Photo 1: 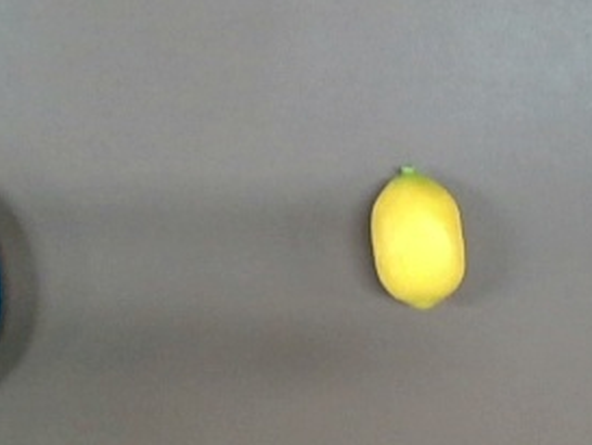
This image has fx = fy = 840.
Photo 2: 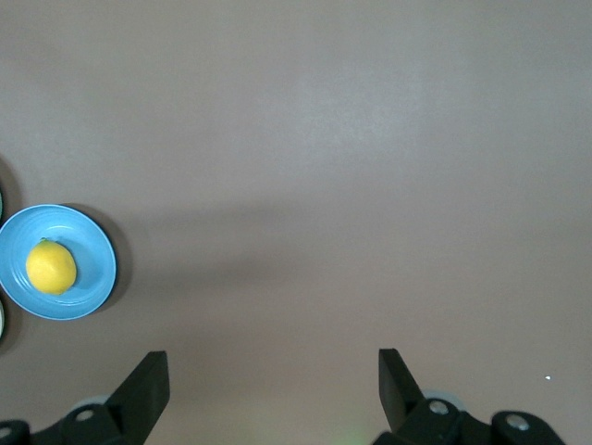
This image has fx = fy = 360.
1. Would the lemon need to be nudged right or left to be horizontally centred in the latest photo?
Right.
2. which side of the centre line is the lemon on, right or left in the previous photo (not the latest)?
Right.
